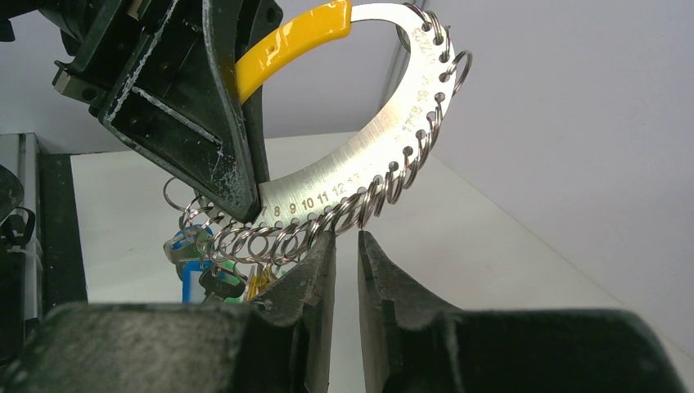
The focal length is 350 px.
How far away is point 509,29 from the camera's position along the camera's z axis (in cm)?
64.0

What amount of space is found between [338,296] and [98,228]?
1.060 feet

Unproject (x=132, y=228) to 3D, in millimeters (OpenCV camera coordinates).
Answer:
(-289, 41, 465)

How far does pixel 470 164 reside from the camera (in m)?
0.75

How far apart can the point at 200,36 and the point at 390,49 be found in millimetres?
758

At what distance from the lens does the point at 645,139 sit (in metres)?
0.51

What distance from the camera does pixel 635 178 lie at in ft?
1.71

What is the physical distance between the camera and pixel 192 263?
0.601 ft

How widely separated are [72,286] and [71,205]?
144mm

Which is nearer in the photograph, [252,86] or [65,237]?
[252,86]

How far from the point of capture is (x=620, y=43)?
513 millimetres

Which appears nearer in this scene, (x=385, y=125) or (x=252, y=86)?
(x=385, y=125)

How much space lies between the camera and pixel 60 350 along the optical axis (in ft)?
0.10

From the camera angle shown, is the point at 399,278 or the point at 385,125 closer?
the point at 399,278

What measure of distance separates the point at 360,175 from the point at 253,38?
0.10m

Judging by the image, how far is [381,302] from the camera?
7.6 cm

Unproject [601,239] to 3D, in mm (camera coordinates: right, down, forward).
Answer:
(410, 70, 570)

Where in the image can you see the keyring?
[385, 155]
